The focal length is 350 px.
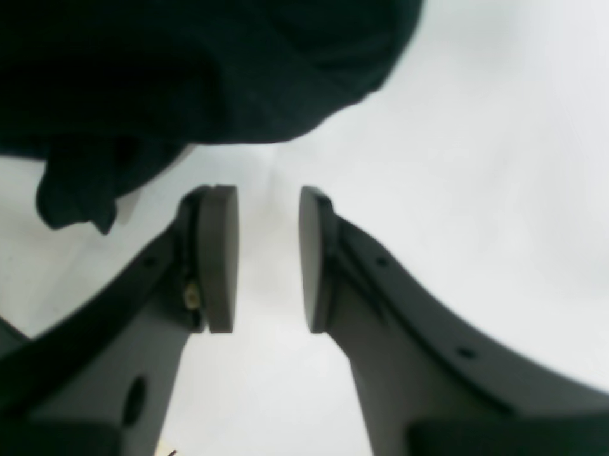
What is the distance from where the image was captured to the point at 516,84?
0.565 ft

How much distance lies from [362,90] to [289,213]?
71mm

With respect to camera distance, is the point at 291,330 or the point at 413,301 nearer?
the point at 413,301

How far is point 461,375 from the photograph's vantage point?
5.4 centimetres

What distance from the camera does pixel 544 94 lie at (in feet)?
0.561

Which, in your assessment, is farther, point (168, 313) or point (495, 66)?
point (495, 66)

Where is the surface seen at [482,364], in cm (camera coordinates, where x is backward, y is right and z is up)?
(-5.6, 2.7, -2.1)

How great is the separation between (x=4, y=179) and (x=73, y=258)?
0.077 metres

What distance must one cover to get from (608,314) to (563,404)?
6.21 inches

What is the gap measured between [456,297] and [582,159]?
83 millimetres

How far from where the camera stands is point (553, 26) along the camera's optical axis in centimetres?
17.0

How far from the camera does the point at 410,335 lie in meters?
0.063

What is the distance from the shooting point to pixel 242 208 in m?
0.191

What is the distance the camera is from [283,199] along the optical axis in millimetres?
188

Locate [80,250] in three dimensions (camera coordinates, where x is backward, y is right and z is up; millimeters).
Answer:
(-205, -142, -14)

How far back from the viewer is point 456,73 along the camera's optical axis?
0.575 ft

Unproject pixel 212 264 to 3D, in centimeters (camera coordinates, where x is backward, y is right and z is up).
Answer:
(-8.7, -2.4, -0.9)

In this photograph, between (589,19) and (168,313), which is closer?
(168,313)

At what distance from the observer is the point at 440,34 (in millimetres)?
176

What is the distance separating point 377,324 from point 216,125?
0.403 ft

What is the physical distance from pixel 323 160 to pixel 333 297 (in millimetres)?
106
